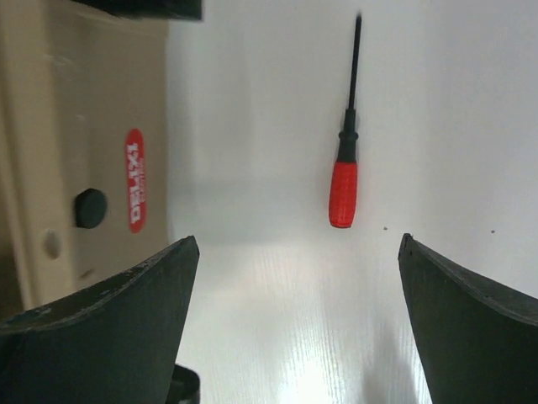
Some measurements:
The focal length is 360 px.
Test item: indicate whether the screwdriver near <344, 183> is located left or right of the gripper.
right
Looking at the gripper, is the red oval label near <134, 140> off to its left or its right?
left
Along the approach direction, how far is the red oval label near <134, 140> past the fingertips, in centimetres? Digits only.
11.4
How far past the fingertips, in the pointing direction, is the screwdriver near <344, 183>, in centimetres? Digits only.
11.7
